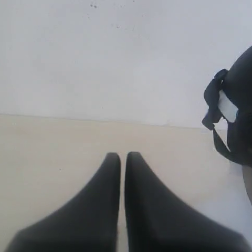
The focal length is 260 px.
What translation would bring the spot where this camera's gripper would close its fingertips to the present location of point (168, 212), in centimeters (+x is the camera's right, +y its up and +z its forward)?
(1.0, 0.4, -5.2)

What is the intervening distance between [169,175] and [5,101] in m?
0.460

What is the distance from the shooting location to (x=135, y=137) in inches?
28.72

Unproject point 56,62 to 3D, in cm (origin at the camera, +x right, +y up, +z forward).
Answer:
(-17.5, 15.8, 63.8)

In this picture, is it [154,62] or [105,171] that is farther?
[154,62]

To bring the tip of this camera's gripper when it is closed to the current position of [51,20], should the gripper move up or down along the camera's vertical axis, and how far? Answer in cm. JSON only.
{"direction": "up", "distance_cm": 26.6}

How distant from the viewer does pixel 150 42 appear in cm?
64.7

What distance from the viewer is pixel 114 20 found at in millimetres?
601

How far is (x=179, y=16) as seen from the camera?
61.9 cm

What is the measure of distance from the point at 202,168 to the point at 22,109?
49.7 cm

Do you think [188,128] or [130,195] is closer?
[130,195]

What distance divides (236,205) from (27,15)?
621mm

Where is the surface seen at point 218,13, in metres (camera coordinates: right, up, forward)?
(0.225, 0.275, 0.623)

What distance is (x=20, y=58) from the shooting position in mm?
618

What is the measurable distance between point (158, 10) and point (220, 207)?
1.524 feet

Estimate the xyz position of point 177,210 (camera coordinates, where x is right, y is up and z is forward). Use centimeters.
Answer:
(1.4, -2.3, 7.1)

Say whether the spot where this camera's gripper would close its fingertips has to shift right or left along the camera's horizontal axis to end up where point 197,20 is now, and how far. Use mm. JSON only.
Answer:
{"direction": "right", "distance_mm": 174}

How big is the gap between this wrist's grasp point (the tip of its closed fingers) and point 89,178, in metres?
0.448

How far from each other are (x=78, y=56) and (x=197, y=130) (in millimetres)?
442

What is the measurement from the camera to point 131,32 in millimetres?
624

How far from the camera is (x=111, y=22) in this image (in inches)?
23.76

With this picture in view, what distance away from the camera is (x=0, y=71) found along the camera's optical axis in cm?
62.9

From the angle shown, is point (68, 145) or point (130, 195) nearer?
point (130, 195)

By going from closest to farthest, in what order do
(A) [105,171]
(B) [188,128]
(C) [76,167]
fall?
(A) [105,171] → (C) [76,167] → (B) [188,128]

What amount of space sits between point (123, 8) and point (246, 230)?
0.536 meters

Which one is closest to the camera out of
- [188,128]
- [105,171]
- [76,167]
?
[105,171]

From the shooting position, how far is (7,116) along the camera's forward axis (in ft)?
2.259
